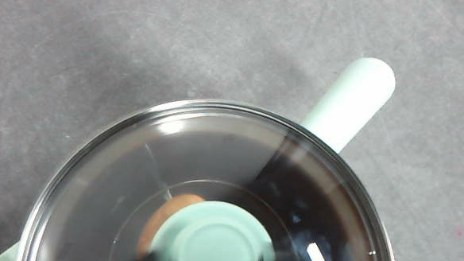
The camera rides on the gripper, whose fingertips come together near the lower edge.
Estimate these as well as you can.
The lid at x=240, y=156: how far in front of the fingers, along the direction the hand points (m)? The forward distance from the fingertips along the gripper's pointing direction to the lid at x=240, y=156 is 0.06m.
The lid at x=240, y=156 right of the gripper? yes
